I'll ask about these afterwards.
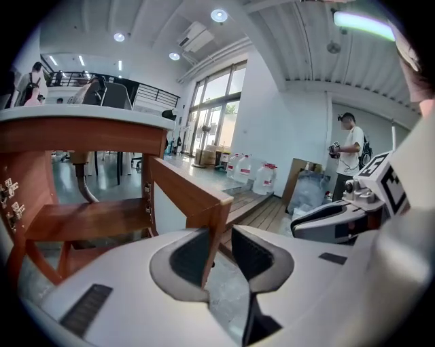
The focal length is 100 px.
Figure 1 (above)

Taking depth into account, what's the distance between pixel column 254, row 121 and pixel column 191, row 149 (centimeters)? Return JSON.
{"answer_cm": 323}
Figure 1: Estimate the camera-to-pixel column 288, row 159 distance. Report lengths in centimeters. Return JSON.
{"answer_cm": 200}
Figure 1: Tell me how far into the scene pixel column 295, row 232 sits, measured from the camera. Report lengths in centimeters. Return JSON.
{"answer_cm": 11}
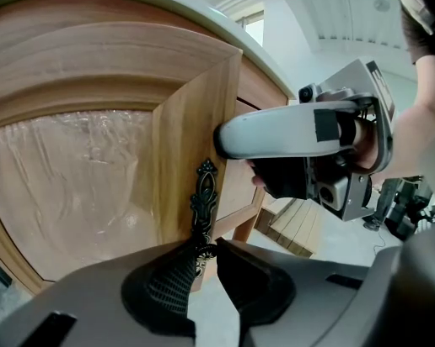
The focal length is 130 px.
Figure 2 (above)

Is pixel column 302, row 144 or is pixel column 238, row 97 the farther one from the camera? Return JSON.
{"answer": "pixel column 238, row 97"}
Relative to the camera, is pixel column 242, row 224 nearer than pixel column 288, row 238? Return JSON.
{"answer": true}
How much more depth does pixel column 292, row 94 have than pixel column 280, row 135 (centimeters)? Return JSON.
{"answer_cm": 21}
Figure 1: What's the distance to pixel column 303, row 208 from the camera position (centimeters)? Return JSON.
{"answer_cm": 139}
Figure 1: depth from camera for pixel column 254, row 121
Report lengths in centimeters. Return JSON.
{"answer_cm": 248}
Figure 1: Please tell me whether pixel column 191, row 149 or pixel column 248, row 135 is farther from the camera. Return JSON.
{"answer": "pixel column 191, row 149"}
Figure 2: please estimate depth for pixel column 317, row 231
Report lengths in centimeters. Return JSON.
{"answer_cm": 81}
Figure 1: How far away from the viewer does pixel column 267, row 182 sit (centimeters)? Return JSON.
{"answer_cm": 166}
